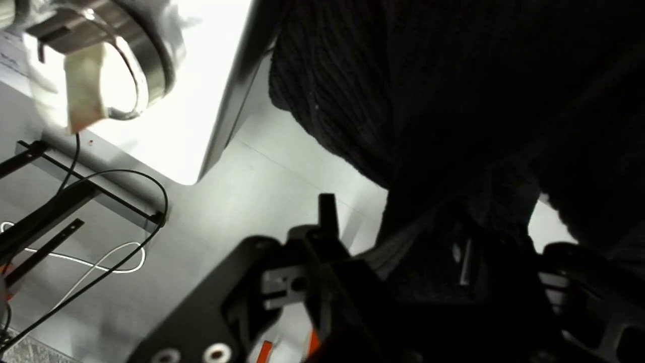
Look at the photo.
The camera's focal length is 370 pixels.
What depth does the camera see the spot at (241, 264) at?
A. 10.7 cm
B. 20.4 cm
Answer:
A
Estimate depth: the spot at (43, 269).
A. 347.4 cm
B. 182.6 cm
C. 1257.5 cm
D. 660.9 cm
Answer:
B
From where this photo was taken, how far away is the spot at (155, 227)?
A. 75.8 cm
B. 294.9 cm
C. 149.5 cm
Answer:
C
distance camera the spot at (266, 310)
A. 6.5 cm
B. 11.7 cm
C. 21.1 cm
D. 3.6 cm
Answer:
B
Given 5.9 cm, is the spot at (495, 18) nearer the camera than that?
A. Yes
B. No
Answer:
B
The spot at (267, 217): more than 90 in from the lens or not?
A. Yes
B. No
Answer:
B
